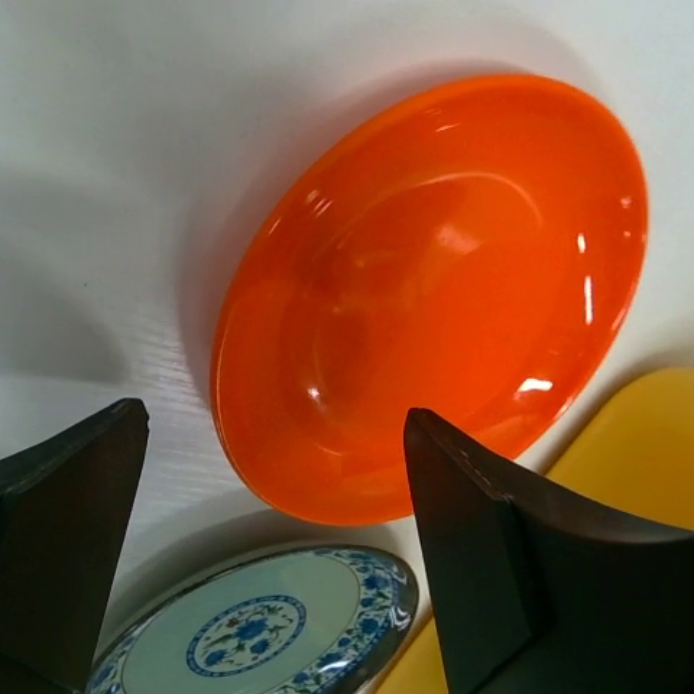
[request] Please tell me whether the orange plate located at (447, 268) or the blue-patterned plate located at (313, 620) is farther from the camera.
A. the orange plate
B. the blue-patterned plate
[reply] B
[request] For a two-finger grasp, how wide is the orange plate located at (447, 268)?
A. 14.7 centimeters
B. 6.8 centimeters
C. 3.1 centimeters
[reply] A
